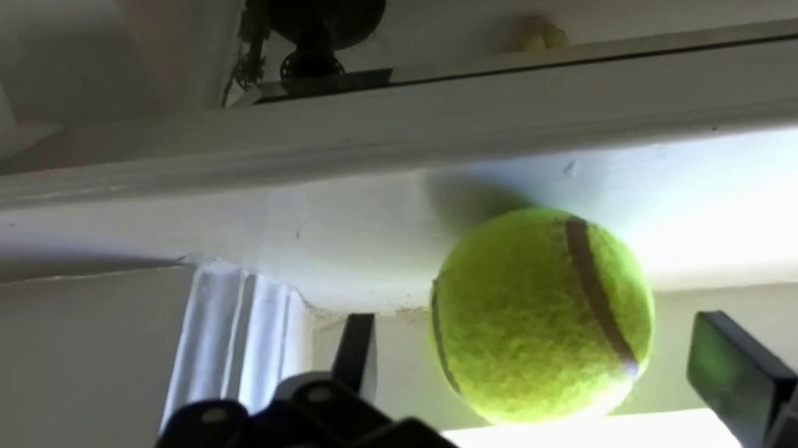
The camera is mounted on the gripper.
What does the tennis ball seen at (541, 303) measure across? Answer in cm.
5.7 cm
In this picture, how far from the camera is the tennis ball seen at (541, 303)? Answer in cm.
14.1 cm
